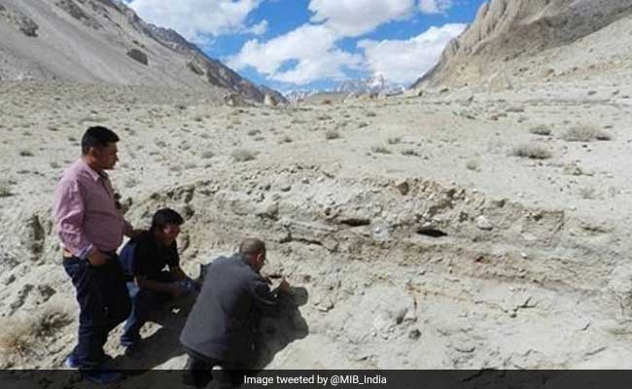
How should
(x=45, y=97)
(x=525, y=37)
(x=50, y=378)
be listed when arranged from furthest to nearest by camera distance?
(x=525, y=37)
(x=45, y=97)
(x=50, y=378)

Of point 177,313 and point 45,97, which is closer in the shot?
point 177,313

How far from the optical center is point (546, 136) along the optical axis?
10.3 m

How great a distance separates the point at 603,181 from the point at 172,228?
16.6 ft

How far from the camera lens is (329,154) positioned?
7.55 metres

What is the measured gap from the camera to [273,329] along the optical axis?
5828 mm

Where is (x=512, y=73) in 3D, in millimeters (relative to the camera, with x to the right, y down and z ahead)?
(16916, -10400, 47219)

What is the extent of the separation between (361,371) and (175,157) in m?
7.41

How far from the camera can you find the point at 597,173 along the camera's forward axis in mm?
7043

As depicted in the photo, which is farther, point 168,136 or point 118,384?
point 168,136

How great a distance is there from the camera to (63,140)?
1595 centimetres

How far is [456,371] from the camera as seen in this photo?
5074 mm

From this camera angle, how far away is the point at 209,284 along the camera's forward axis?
5.18 m

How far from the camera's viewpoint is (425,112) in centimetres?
1394

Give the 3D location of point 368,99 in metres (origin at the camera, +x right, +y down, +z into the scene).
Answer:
(2.89, -5.26, 30.50)

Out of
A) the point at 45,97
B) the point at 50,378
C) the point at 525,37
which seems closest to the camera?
the point at 50,378

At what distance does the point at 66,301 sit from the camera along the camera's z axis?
22.1 feet

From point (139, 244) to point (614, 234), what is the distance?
4.65 m

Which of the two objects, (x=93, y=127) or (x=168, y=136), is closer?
(x=93, y=127)

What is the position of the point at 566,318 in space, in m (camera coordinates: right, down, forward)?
(2.27, 1.13, 4.99)

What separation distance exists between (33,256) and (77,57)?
49.5 metres

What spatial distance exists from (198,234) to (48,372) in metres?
2.26

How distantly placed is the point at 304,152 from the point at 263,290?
2.82 m
